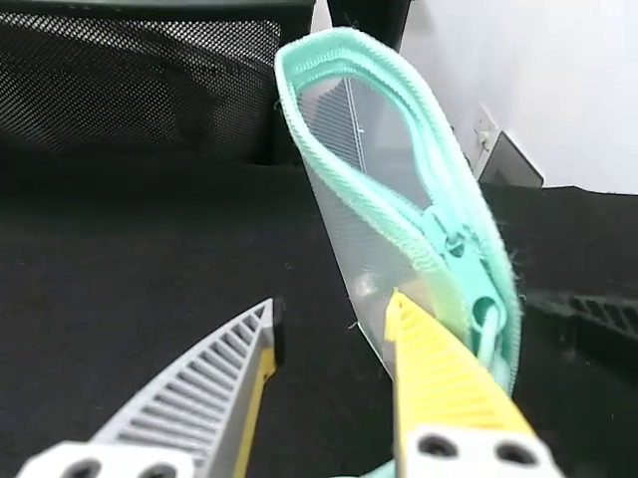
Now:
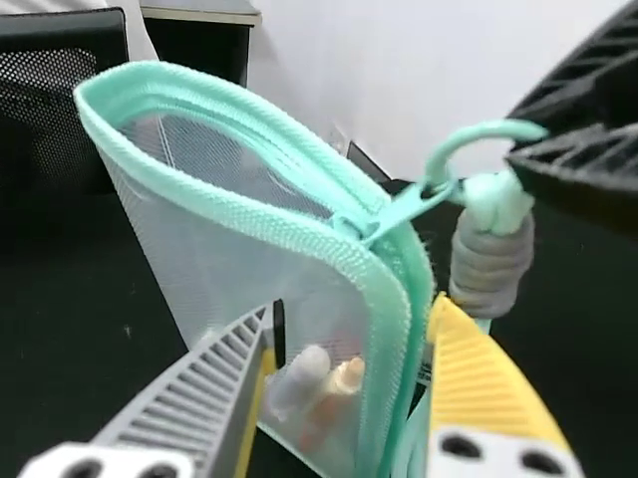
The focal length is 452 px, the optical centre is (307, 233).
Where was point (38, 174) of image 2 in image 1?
[210, 137]
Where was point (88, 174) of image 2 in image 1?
[251, 142]
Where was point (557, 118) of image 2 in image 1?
moved
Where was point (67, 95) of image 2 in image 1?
[248, 64]
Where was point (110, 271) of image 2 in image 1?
[273, 243]
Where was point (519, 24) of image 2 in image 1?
out of view
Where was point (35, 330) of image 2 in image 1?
[208, 288]
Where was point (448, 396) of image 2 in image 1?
on the gripper
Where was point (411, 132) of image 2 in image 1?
[578, 131]
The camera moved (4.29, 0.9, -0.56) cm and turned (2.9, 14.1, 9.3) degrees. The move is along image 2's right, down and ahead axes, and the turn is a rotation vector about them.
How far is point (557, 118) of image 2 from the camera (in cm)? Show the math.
Match in image 1: it moved, so can't triangulate
Depth ≈ 7.7 cm
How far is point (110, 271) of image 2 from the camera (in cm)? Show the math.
Match in image 1: (273, 243)
Lens distortion: small
With the camera's turn undone = (273, 243) rotated by (-2.9, -14.1, -9.3) degrees = (161, 282)
Shift in x = 161 - 110 = 51 px
Pixels from centre = 161 - 307 = -146 px
Depth = (focal length · move right - pixels from centre · move ahead) / shift = (452 · 4.29 - (-146) · (-0.56)) / 51 = (1939.08 - 81.76) / 51 = 1857.32 / 51 = 36.4 cm
